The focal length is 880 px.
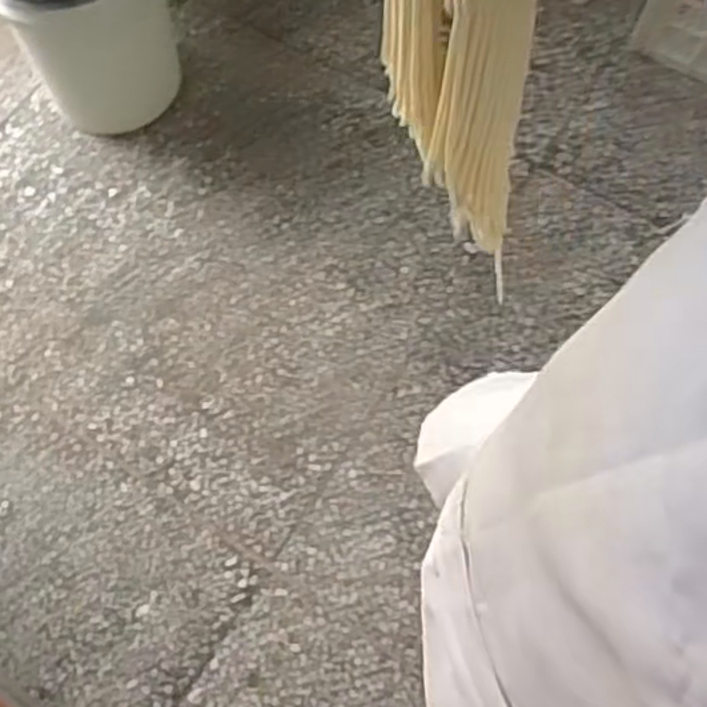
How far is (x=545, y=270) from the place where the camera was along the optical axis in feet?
5.189

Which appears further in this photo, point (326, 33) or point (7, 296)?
point (326, 33)

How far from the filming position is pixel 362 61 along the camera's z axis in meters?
1.766

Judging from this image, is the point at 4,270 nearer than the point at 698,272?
No

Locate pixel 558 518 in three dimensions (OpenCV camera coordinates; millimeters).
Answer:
(83, 67, 374)

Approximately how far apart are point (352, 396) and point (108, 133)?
2.350ft

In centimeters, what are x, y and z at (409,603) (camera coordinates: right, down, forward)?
(8.0, 37.0, 135.8)

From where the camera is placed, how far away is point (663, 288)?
13.26 inches

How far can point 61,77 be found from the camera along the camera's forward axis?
1.494 m

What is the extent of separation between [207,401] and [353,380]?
0.818 feet

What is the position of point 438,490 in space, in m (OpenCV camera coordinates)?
(0.095, 0.153, 1.025)

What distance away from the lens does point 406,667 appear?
132.4cm

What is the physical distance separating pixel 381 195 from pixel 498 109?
3.341 ft

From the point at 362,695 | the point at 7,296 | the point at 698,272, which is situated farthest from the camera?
the point at 7,296

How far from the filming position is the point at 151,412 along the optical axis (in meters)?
1.466

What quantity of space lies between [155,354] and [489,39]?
3.454 ft

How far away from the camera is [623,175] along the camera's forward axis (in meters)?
1.658

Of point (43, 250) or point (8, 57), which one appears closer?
point (43, 250)

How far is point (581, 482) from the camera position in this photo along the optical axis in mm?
353

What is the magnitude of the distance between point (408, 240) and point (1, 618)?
0.920 m

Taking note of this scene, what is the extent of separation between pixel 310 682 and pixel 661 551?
1124 mm

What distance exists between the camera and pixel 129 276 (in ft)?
5.140

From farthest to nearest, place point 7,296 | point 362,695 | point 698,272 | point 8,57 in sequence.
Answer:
point 8,57 > point 7,296 > point 362,695 > point 698,272
